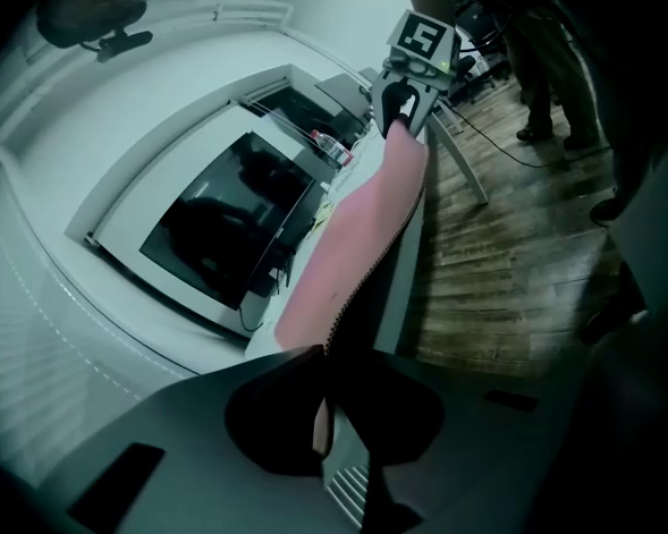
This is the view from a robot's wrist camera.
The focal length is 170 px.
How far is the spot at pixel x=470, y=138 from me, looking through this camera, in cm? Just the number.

103.2

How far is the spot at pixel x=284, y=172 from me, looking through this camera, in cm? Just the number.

61.5

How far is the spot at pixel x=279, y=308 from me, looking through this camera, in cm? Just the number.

51.4

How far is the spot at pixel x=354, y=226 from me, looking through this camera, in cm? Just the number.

34.3

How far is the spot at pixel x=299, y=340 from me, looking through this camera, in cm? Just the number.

28.4

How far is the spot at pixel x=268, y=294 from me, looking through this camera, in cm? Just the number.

65.9

